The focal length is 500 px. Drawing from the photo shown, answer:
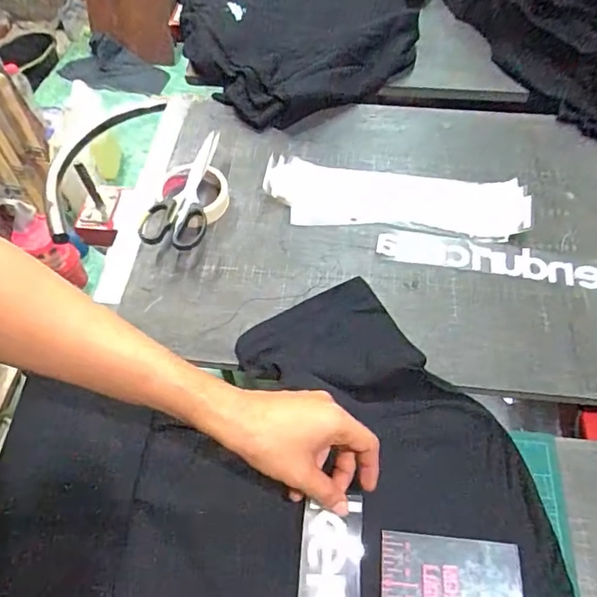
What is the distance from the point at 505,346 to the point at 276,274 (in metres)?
0.27

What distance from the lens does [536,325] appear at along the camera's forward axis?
0.56 m

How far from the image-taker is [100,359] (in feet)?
1.20

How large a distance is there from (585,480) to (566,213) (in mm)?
336

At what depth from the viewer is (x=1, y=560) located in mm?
402

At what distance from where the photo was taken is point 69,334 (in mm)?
358

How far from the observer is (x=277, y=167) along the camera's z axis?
0.67m

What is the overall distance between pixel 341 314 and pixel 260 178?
0.23 meters

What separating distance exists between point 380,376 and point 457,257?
0.20 metres

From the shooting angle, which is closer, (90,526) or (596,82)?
(90,526)

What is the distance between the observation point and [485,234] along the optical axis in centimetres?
61.8

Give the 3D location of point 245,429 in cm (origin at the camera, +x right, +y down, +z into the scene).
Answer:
(-4.0, 10.0, 37.8)

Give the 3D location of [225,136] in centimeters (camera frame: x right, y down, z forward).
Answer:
(-10.9, -24.2, 74.2)

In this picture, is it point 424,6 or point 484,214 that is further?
point 424,6

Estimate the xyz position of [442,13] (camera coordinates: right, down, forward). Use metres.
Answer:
(0.267, -0.529, 0.923)

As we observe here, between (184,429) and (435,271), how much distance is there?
0.34 meters

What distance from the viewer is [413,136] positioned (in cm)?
72.0

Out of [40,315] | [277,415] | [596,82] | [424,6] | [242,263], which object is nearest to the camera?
[40,315]

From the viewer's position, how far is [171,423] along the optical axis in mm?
495

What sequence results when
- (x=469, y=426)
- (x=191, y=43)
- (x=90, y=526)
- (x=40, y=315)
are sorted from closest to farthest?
(x=40, y=315) < (x=90, y=526) < (x=469, y=426) < (x=191, y=43)

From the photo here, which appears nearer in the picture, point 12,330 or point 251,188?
point 12,330

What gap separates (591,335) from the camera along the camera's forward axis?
55.3 centimetres

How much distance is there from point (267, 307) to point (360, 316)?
0.352 ft
